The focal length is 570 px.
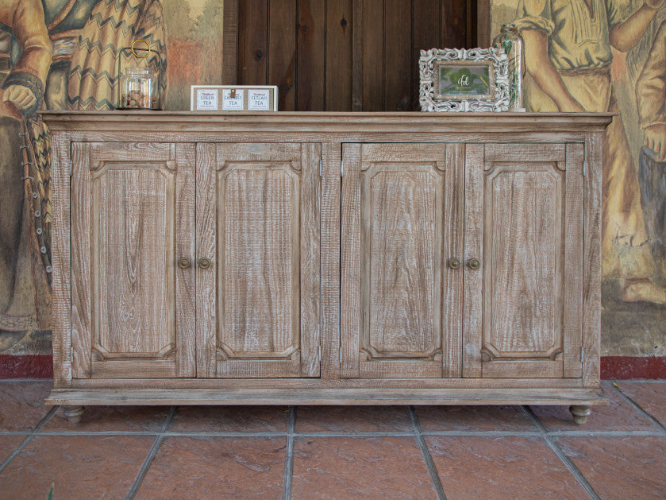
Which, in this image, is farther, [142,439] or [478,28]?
[478,28]

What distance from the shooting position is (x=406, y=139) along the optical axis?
244cm

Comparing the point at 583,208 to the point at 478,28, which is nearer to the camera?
the point at 583,208

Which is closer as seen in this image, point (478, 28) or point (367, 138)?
point (367, 138)

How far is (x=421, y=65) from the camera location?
8.89ft

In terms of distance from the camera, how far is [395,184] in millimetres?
2461

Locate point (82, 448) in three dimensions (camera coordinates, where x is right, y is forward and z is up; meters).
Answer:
(-1.01, 2.30, -0.80)

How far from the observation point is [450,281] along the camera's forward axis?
2.49 metres

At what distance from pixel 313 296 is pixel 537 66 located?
5.87ft

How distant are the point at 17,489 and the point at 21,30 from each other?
2302mm

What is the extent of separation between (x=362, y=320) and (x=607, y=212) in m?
1.60

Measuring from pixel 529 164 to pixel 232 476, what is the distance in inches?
68.6

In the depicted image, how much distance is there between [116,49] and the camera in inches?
119

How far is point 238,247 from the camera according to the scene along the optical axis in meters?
2.47

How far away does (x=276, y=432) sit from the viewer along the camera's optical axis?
2.46 meters

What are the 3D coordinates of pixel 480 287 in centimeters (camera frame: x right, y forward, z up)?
(64, 249, -16)

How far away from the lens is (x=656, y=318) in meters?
3.17

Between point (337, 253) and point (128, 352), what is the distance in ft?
3.28

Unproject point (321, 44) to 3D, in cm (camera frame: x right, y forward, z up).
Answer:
(-6, 310, 112)

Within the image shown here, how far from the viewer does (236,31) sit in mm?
3032

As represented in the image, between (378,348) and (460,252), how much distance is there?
0.55m
